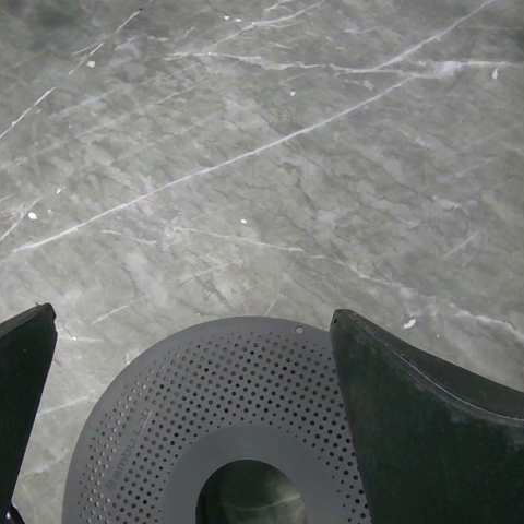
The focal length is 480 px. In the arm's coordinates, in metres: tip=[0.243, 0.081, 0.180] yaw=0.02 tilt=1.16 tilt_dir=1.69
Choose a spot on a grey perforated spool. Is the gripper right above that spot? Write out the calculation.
Grey perforated spool: pixel (227, 397)
Where the gripper would land: (243, 350)
Error right in the image ≈ -0.008 m
Error up in the image ≈ -0.024 m
Image right, in the arm's axes = (cos(yaw), sin(yaw)) = (cos(0.02), sin(0.02)) = (1.000, 0.020)
Image up, in the arm's axes = (-sin(yaw), cos(yaw)) = (-0.020, 1.000)
Move = error right × image right + error up × image up = -0.008 × (1.000, 0.020) + (-0.024) × (-0.020, 1.000) = (-0.008, -0.024) m
Goal = tip + move = (0.243, 0.081) + (-0.008, -0.024) = (0.235, 0.057) m
Length of the move = √((-0.008)² + (-0.024)²) = 0.025 m
Lined up (within 0.02 m)? 0.025 ≥ 0.02, so no
